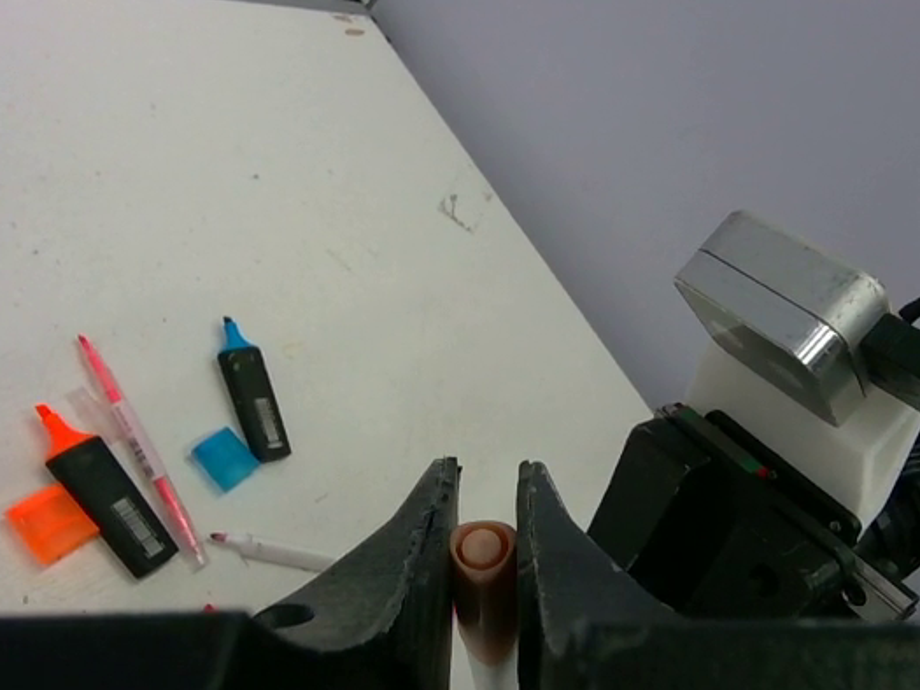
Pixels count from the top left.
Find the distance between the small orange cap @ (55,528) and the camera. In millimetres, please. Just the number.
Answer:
319
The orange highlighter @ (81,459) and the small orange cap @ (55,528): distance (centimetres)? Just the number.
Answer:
3.4
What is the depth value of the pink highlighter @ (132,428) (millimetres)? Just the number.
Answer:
367
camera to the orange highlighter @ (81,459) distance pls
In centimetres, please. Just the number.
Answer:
33.5
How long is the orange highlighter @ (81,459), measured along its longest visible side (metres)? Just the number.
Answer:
0.101
